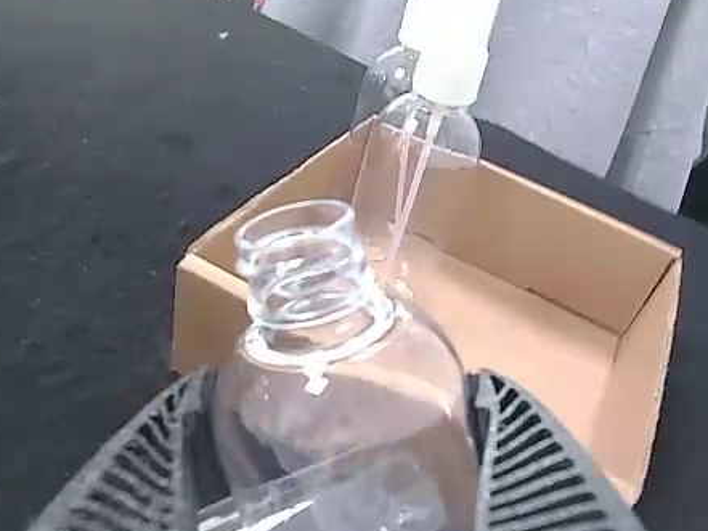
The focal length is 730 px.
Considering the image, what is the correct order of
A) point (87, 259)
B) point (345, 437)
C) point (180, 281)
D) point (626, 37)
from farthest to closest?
1. point (626, 37)
2. point (87, 259)
3. point (180, 281)
4. point (345, 437)

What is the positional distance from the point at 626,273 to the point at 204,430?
0.757 ft

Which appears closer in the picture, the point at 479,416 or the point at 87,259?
the point at 479,416

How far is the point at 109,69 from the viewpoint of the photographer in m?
0.409

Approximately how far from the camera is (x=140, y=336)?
10.67 inches

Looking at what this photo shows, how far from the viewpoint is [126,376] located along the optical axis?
25.6 cm

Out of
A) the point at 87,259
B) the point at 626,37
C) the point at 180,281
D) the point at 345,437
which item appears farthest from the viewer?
the point at 626,37

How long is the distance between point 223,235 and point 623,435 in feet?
0.480

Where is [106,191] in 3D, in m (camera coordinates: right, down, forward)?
(-0.112, -0.033, 0.330)

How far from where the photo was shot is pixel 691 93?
0.460m

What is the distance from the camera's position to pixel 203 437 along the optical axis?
11.8cm

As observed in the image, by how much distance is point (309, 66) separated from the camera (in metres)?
0.458

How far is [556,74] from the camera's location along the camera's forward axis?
46.7 cm

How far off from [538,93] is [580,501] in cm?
41.6

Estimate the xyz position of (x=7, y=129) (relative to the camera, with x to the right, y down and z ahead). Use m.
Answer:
(-0.166, -0.066, 0.350)

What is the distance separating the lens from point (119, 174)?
34.1 cm

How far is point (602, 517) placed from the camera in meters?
0.091

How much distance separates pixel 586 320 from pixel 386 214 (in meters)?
0.128

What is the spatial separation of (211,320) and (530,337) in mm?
156

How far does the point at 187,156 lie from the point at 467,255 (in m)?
0.147

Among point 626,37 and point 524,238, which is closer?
point 524,238

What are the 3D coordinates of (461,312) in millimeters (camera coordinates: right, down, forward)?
(48, 21, 320)

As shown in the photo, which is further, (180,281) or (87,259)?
(87,259)
